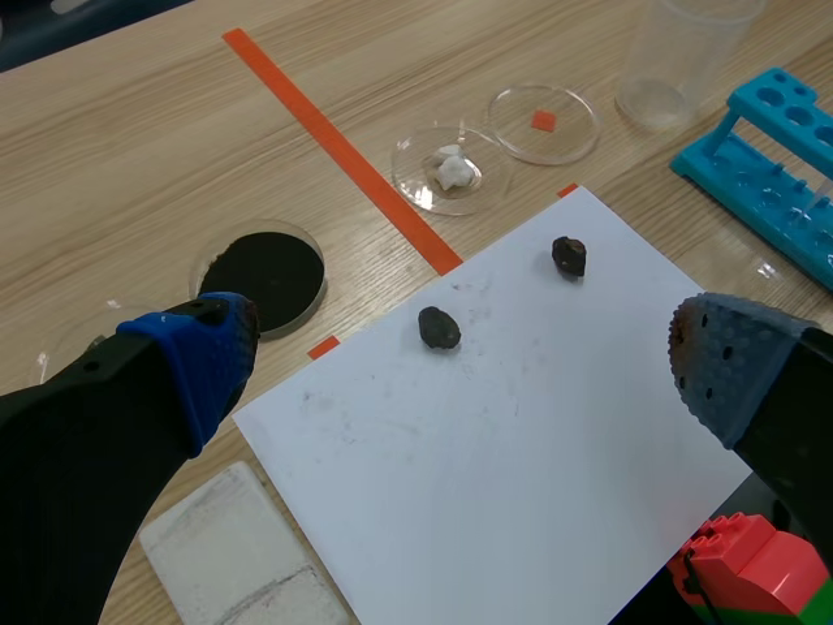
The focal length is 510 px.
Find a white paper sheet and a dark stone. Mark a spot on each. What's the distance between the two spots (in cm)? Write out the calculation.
White paper sheet: at (513, 478), depth ≈ 28.8 cm
Dark stone: at (437, 328), depth ≈ 31.5 cm
Offset across the image ≈ 9.4 cm
Depth offset = 31.5 - 28.8 = 2.7 cm
Distance = sqrt(offset across the image^2 + depth offset^2) = sqrt(9.4^2 + 2.7^2) = 9.8 cm
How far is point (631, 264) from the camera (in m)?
0.359
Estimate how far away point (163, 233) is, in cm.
36.2
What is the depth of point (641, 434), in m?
0.302
